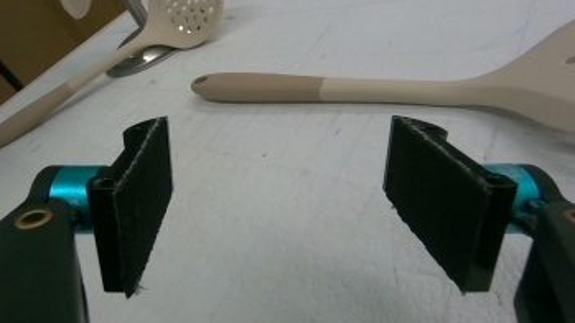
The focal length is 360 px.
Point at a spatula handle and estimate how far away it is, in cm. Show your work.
Location: (228, 88)
Edges: (191, 86), (470, 90)
Span in pixels = √((470 - 191)² + (90 - 86)²) = 279 px
True span ≈ 18.4 cm
Depth = focal length · true span / span in pixels = 360 · 18.4 / 279 = 23.7 cm
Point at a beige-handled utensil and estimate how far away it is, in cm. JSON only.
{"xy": [539, 88], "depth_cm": 14.8}
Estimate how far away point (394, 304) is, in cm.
12.7
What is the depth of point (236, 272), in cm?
16.2
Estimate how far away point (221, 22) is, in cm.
40.8
